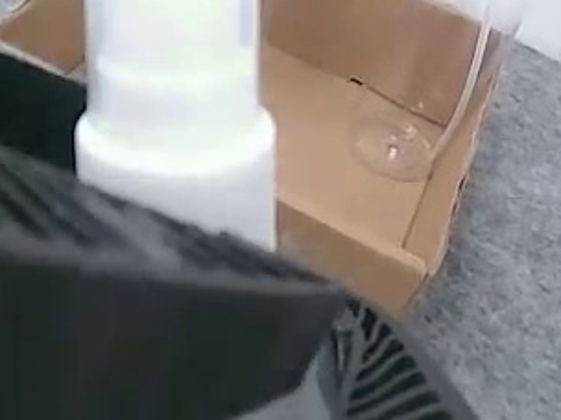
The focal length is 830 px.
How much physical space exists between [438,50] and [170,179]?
0.264 m

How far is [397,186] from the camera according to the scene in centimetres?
34.8

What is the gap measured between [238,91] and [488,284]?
252 mm

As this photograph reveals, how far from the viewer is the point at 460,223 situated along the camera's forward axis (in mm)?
346

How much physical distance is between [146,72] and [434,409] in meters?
0.050

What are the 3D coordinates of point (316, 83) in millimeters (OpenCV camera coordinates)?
(17, -58, 380)

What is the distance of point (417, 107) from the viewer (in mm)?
368

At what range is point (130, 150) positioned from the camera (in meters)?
0.090

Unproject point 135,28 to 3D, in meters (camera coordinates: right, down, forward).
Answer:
(-0.015, -0.019, 0.083)

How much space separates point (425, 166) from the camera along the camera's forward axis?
0.355 metres

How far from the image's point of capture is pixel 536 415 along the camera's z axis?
290mm

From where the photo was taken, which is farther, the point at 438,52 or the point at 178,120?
the point at 438,52

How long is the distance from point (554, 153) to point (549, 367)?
126 millimetres

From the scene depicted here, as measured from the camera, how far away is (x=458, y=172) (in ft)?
0.974

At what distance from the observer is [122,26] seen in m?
0.084

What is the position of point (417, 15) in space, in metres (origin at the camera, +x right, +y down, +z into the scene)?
(0.055, -0.078, 0.335)

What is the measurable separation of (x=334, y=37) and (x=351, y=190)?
0.268 ft

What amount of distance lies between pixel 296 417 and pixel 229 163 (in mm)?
41

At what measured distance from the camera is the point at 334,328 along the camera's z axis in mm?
117
